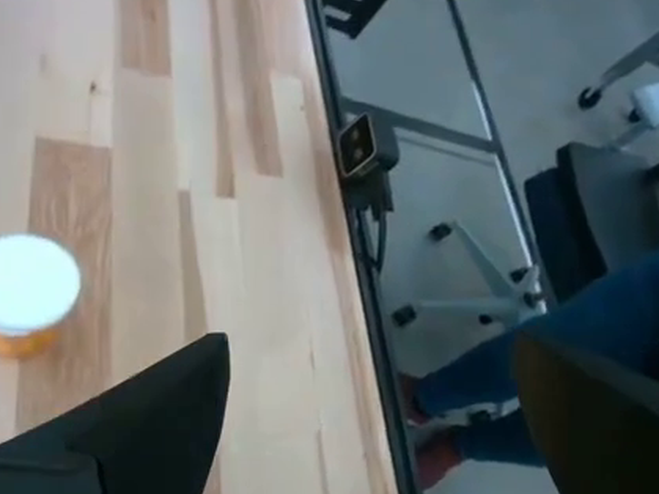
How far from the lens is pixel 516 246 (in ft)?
7.099

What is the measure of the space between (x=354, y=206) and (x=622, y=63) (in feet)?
10.350

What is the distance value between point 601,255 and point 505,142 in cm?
140.1

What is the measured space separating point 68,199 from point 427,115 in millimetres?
2046

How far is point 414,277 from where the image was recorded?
1.763 metres

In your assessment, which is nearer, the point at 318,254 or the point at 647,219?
the point at 318,254

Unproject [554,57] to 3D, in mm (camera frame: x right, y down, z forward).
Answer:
(1375, -1157, 3160)

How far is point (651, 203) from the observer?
1.405 meters

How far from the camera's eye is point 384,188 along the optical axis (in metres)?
0.424

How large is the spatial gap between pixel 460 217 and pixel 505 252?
0.259 metres

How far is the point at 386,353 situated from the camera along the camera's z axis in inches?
15.49

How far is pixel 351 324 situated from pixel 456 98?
222.1cm

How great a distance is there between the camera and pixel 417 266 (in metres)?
1.798

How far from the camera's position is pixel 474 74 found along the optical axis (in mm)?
2504

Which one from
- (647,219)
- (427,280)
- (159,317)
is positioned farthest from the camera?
(427,280)

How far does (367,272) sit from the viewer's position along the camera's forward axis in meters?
0.419

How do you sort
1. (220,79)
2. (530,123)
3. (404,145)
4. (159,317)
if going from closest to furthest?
1. (159,317)
2. (220,79)
3. (404,145)
4. (530,123)

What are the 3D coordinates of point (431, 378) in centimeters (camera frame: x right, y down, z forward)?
(27.8, 35.8, 137.8)

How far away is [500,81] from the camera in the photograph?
2.677 metres

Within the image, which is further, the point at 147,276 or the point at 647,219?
the point at 647,219

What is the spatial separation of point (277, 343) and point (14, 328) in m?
0.170

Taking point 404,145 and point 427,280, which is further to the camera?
point 404,145

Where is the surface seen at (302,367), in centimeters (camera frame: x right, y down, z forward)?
(-1.9, 8.4, 35.3)
